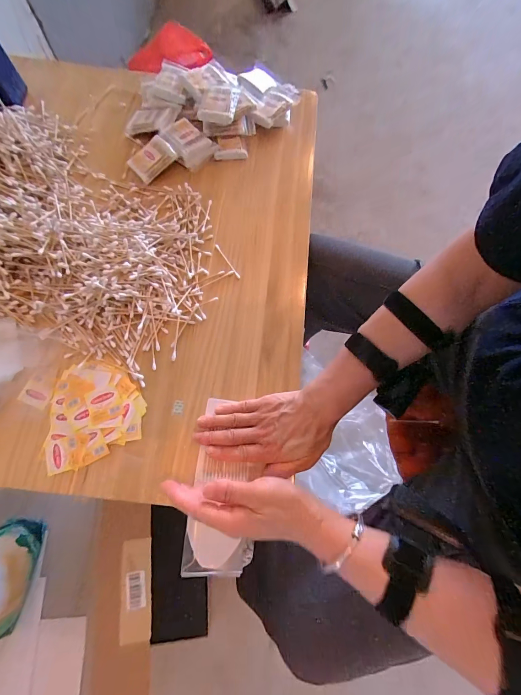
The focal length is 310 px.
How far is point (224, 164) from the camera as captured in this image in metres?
0.589

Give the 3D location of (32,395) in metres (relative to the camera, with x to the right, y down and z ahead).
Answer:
(-0.307, 0.065, 0.412)

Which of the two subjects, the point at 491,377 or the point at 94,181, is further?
the point at 94,181

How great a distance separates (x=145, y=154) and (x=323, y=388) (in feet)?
1.710

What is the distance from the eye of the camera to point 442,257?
0.320 meters

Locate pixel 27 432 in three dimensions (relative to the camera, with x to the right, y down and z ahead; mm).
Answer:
(-302, 111, 397)

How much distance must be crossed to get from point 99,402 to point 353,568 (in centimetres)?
34.6

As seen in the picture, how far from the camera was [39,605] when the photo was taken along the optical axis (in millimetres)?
844

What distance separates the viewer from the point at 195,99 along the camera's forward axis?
0.594 metres

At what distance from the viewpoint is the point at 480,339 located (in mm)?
378

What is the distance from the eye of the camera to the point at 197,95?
59.0cm

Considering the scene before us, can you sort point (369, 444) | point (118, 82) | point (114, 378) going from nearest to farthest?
point (114, 378), point (118, 82), point (369, 444)

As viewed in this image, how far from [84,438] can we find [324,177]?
1.280m

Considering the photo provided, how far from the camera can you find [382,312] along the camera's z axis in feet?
1.179

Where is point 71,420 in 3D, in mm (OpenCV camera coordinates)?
(-247, 95, 398)

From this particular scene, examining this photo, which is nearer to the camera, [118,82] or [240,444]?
[240,444]

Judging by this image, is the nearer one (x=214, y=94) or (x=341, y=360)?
(x=341, y=360)

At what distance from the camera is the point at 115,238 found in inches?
17.90

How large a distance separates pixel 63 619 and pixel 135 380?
2.997 ft

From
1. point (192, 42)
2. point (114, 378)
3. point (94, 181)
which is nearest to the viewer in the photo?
point (114, 378)

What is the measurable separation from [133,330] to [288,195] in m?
0.446

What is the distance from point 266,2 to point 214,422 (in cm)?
197.9

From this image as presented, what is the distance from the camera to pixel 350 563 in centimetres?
28.3
